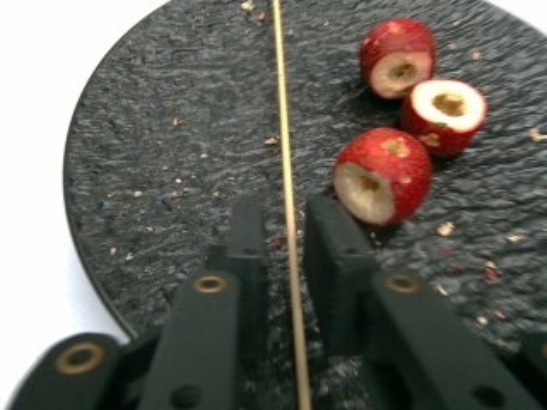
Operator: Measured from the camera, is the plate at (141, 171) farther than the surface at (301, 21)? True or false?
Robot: false
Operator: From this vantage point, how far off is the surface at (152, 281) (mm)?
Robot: 109mm
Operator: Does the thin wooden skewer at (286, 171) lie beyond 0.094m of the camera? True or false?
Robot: true
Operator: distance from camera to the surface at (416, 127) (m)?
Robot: 0.145m
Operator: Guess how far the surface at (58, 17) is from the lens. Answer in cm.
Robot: 19.3cm
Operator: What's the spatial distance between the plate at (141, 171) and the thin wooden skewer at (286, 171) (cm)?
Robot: 5.3cm
